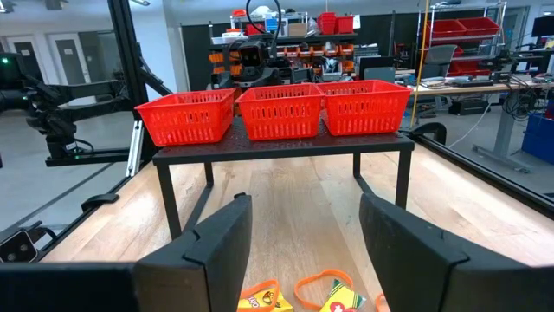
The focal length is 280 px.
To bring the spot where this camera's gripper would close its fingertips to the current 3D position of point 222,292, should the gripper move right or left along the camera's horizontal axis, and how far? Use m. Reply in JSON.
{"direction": "left", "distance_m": 0.025}

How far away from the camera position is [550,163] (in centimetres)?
242.4

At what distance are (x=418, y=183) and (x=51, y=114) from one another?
868 millimetres

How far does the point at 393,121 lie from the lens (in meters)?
0.370

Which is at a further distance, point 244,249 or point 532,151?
point 532,151

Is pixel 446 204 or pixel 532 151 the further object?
pixel 532 151

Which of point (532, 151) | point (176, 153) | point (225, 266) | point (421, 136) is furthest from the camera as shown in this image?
point (532, 151)

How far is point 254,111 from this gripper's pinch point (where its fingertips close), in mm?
267

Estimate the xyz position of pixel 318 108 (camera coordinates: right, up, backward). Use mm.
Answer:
(51, 63, -360)

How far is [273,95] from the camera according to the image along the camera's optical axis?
1.614 ft

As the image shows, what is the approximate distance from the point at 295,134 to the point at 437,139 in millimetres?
563

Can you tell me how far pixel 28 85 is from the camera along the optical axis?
2.200ft

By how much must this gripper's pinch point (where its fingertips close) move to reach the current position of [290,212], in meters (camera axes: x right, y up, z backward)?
(0.008, -0.067, -0.320)

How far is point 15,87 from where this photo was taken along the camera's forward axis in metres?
0.665

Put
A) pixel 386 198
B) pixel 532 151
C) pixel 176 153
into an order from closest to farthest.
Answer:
pixel 176 153, pixel 386 198, pixel 532 151

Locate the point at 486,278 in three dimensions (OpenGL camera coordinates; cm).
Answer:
(3.7, -2.2, -4.9)

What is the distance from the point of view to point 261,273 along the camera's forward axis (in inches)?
12.40

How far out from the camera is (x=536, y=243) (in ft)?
1.120

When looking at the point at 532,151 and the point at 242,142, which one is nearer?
the point at 242,142

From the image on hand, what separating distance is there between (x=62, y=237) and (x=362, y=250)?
0.414m

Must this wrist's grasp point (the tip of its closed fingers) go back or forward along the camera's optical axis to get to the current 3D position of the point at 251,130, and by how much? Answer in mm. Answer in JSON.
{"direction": "forward", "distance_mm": 267}

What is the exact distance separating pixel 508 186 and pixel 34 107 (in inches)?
40.64

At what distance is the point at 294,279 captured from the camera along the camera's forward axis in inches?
12.03

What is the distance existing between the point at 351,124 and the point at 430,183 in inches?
9.27

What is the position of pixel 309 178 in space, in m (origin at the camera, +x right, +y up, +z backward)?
(0.059, -0.040, -0.538)

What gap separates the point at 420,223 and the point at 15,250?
0.475m

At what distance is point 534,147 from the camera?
258.8 cm
